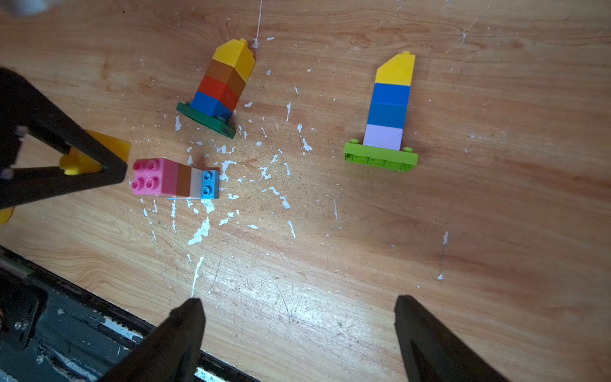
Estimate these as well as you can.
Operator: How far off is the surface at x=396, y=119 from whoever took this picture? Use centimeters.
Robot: Approx. 19.6 cm
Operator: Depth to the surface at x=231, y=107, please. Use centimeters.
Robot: Approx. 26.2 cm
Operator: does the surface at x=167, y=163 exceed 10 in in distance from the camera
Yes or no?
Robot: No
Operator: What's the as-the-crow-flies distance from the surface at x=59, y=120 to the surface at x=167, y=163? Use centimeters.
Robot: Approx. 8.1 cm
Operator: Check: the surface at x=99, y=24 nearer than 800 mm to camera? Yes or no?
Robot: Yes
